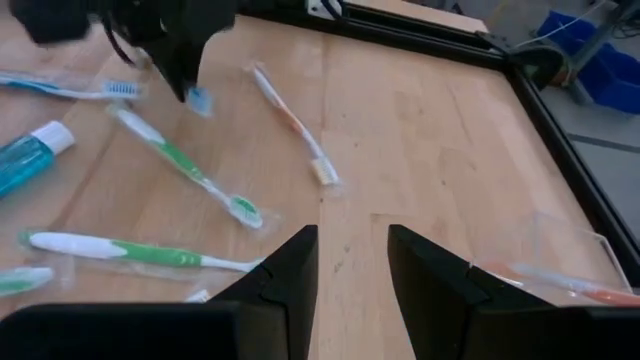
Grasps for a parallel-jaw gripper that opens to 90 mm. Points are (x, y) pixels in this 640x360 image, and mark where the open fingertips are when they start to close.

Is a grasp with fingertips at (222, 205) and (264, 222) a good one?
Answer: No

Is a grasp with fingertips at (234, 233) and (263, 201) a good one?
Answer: Yes

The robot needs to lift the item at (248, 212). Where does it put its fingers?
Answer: [[230, 231], [255, 197]]

